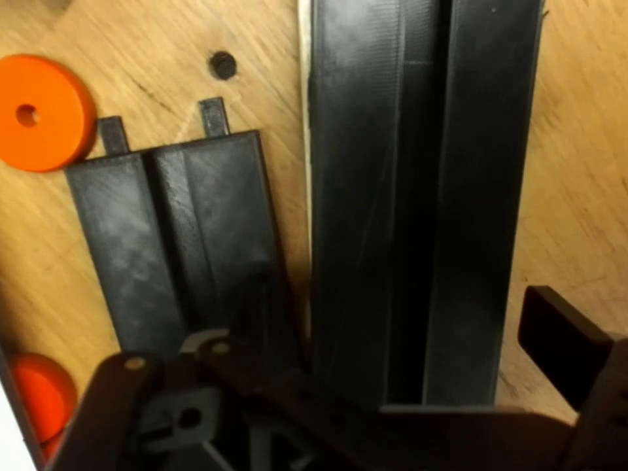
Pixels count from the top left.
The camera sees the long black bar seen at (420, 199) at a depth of 14.9 centimeters.
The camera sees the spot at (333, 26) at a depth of 12.7 centimeters.
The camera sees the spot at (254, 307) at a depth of 13.8 centimeters.
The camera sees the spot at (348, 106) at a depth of 13.2 centimeters.
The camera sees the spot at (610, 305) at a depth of 19.0 centimeters.
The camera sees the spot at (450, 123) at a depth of 13.6 centimeters.
